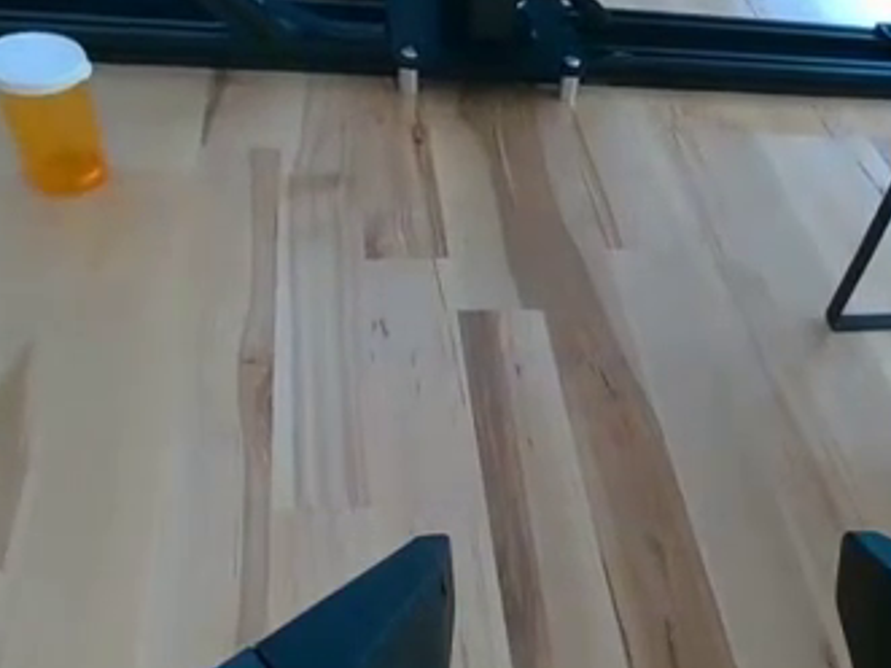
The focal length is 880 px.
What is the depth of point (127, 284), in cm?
41.1
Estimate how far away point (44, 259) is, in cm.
41.1
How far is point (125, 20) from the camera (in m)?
0.524
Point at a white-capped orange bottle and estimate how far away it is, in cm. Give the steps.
Location: (36, 65)
Endpoints: (8, 128), (90, 94)
Size in pixels = √((90 - 8)² + (128 - 94)²) = 89 px
Physical size ≈ 4.2 cm
Distance = focal length · physical size / size in pixels = 880 · 4.2 / 89 = 41.5 cm
